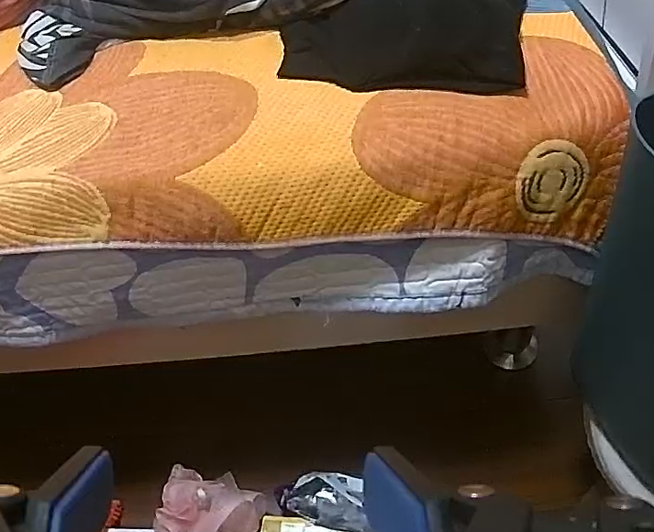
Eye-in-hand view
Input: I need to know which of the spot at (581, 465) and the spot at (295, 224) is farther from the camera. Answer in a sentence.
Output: When the spot at (581, 465) and the spot at (295, 224) are compared by camera distance, the farther is the spot at (581, 465).
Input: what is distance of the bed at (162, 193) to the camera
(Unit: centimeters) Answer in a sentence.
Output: Looking through the camera, the bed at (162, 193) is about 54 centimeters away.
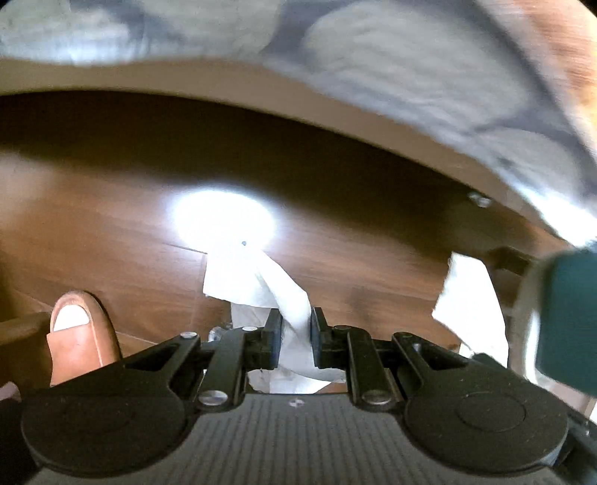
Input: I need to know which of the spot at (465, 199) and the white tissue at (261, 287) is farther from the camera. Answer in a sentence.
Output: When the spot at (465, 199) and the white tissue at (261, 287) are compared by camera distance, the farther is the spot at (465, 199).
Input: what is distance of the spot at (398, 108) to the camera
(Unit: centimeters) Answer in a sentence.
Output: Looking through the camera, the spot at (398, 108) is about 13 centimeters away.
